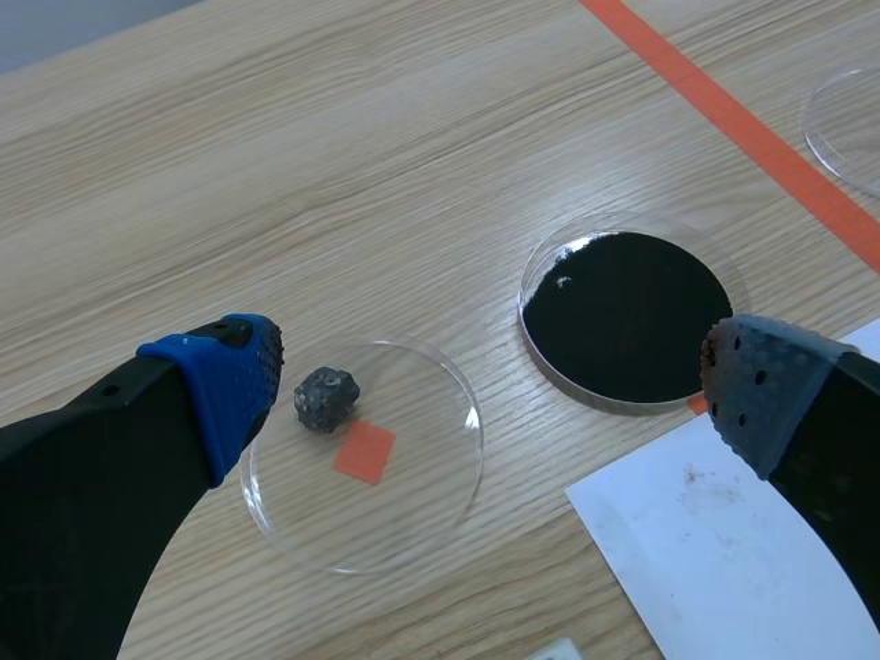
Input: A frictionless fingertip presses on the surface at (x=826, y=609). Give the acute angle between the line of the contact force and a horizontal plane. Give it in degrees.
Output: 89°
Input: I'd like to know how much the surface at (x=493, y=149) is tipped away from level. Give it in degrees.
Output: 0°
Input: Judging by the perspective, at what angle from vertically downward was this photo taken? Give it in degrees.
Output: 29°
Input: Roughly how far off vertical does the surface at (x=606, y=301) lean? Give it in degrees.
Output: 88°
